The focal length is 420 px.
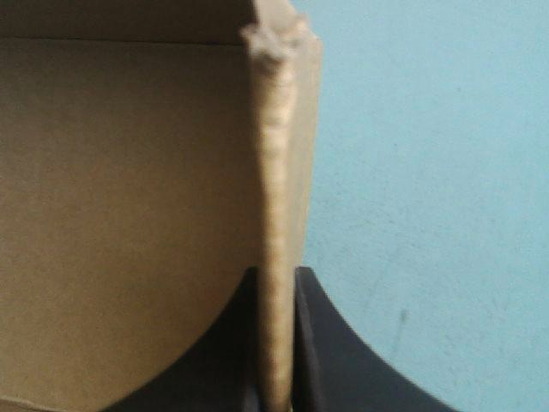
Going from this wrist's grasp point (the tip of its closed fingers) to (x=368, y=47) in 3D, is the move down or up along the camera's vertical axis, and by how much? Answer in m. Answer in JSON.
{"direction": "up", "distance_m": 0.162}

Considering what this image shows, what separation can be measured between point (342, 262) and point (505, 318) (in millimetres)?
144

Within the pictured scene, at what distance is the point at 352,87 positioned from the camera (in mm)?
389

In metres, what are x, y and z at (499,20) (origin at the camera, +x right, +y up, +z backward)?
(0.222, 0.163, -0.420)

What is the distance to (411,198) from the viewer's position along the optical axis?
37.3cm

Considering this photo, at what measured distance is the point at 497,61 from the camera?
0.41 meters

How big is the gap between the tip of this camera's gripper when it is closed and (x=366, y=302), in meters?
0.25

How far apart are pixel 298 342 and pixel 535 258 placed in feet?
1.20

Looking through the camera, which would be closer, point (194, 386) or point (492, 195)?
point (194, 386)

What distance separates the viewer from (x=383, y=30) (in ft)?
1.33

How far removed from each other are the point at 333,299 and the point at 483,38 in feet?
0.95

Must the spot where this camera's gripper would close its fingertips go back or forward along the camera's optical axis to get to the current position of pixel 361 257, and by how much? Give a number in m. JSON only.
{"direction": "forward", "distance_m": 0.235}

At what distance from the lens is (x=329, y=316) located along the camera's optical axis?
92 millimetres

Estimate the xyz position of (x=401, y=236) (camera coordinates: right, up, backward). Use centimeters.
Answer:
(10.9, -4.3, -36.4)

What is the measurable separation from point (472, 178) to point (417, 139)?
0.195ft

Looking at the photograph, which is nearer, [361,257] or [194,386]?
[194,386]

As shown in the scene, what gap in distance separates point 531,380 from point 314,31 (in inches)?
13.89

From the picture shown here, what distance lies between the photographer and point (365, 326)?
0.34m

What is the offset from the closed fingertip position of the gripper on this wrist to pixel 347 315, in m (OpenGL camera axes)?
(0.059, -0.073, -0.223)

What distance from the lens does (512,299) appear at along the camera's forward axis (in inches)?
14.24

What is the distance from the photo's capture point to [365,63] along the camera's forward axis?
1.298 ft

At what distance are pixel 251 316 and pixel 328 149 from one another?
0.29m

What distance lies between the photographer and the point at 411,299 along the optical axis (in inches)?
13.91

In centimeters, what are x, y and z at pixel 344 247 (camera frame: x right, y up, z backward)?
(6.0, -5.2, -35.7)
